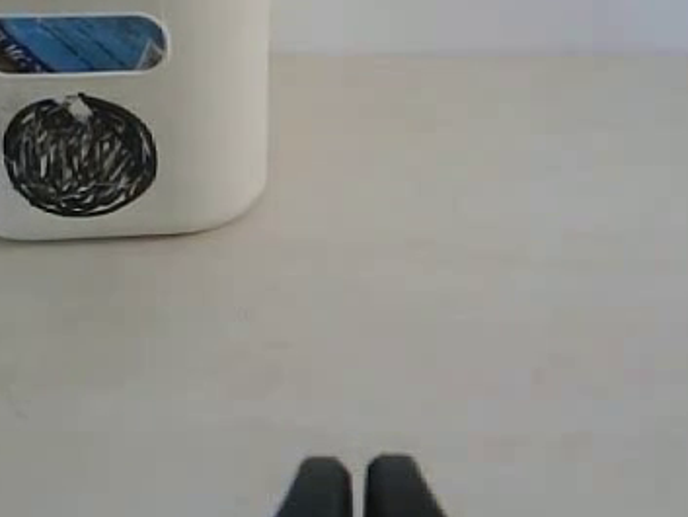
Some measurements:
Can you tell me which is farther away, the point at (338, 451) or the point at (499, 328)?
When the point at (338, 451) and the point at (499, 328) are compared by camera distance, the farther is the point at (499, 328).
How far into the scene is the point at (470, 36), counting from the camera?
From where the picture was taken, the point at (470, 36) is about 0.656 metres away.
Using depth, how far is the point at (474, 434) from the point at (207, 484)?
A straight line from the point at (474, 434) to the point at (207, 484) would be 0.102 metres long.
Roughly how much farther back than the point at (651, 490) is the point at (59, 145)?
Relative to the point at (651, 490), the point at (59, 145) is further back by 0.092 metres.
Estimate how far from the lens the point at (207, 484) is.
The distance from the camera to the point at (207, 484) is 0.348 metres.
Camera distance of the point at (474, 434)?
The point at (474, 434) has a depth from the camera of 0.368 metres.
